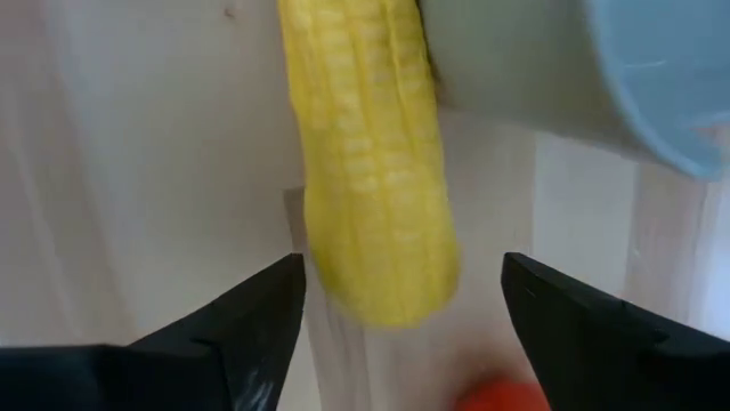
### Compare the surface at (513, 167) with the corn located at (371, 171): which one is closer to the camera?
The corn located at (371, 171) is closer.

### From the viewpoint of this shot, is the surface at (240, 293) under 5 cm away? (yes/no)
No.

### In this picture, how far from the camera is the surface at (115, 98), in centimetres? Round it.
10 cm or so.

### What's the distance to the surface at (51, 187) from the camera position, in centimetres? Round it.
The surface at (51, 187) sits about 10 cm away.

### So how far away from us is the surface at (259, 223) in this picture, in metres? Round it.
The camera is 0.12 m from the surface at (259, 223).

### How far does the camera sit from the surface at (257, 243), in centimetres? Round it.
It's roughly 12 cm from the lens.

